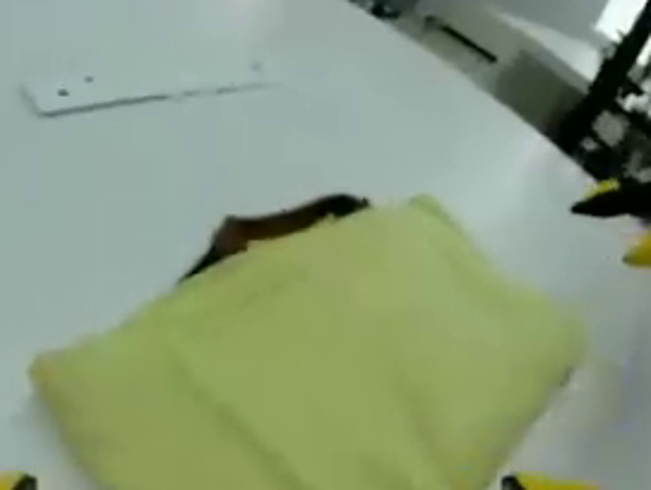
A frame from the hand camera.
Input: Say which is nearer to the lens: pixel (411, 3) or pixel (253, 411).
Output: Pixel (253, 411)
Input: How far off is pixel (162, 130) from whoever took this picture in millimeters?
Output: 397 mm
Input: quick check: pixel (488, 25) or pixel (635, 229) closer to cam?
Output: Pixel (635, 229)
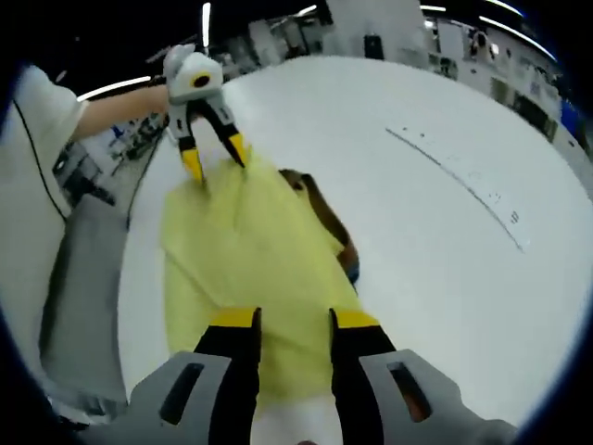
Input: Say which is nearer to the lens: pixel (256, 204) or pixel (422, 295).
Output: Pixel (422, 295)
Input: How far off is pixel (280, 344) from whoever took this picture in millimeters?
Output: 137 mm
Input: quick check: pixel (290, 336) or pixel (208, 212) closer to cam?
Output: Pixel (290, 336)
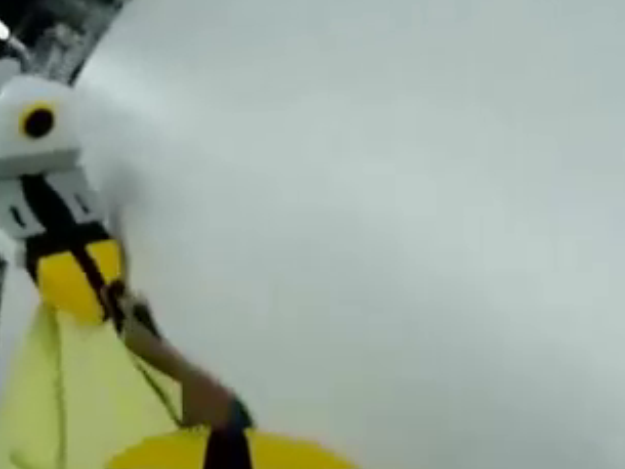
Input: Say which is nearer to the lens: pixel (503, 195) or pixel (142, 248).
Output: Pixel (503, 195)
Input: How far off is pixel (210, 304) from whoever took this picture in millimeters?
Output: 168 mm
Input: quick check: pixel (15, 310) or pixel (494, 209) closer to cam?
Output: Pixel (494, 209)
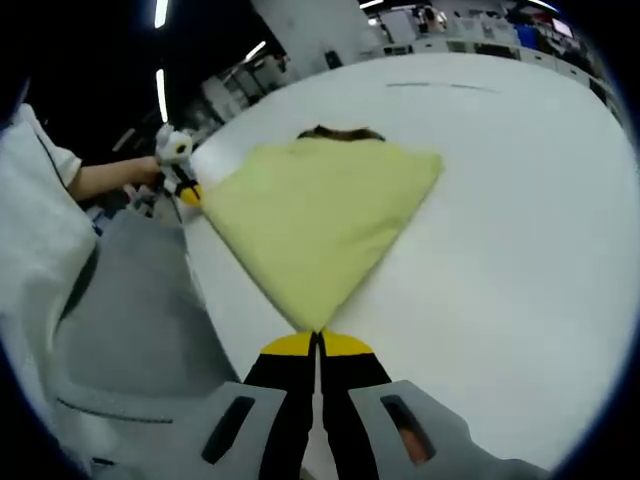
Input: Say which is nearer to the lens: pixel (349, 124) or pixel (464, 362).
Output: Pixel (464, 362)
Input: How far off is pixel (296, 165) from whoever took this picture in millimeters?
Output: 282 mm
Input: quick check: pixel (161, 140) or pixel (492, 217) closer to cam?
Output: Pixel (492, 217)
